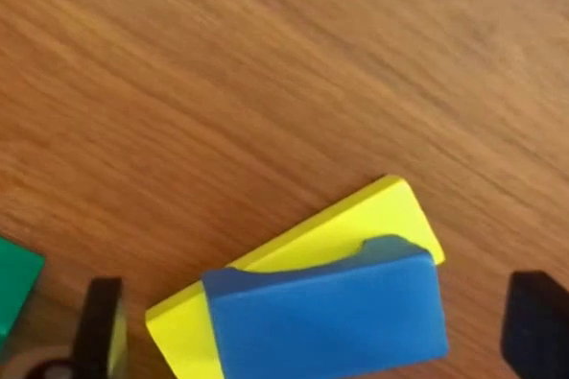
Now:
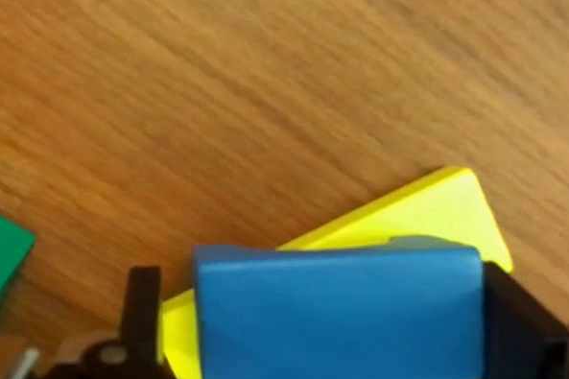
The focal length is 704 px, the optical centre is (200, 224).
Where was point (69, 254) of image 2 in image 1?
[75, 271]
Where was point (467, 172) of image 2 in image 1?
[403, 181]
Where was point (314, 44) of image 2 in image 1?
[269, 80]
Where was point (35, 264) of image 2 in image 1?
[47, 282]
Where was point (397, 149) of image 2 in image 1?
[345, 163]
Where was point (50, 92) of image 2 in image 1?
[48, 137]
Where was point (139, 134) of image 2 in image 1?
[126, 167]
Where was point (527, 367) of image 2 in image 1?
on the gripper
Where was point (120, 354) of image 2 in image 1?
on the gripper
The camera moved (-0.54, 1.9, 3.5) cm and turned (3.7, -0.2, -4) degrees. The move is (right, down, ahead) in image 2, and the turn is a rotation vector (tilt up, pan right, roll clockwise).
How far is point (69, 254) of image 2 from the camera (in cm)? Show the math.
Match in image 1: (75, 271)
Lens distortion: small
Without the rotation = (75, 271) rotated by (-3.7, 0.2, 4) degrees = (72, 308)
Shift in y = 308 - 254 = 54 px
Pixels from centre = 308 - 224 = 84 px
Depth = (focal length * move down - pixels from centre * move ahead) / shift = (704 * 1.9 - 84 * 3.5) / 54 = (1337.6 - 294) / 54 = 1043.6 / 54 = 19.3 cm
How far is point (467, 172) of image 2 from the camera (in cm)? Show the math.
Match in image 1: (403, 181)
Lens distortion: small
Without the rotation = (403, 181) rotated by (-3.7, 0.2, 4) degrees = (406, 241)
Shift in y = 241 - 172 = 69 px
Pixels from centre = 241 - 224 = 17 px
Depth = (focal length * move down - pixels from centre * move ahead) / shift = (704 * 1.9 - 17 * 3.5) / 69 = (1337.6 - 59.5) / 69 = 1278.1 / 69 = 18.5 cm
